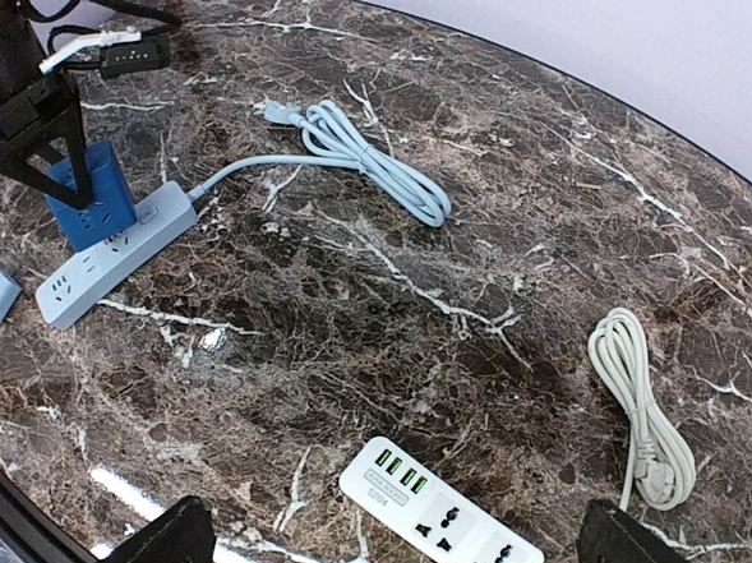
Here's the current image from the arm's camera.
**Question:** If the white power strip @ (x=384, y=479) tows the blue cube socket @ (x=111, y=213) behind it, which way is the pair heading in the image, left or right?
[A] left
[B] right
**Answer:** B

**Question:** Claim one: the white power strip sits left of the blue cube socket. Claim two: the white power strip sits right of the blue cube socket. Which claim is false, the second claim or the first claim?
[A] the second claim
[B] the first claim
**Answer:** B

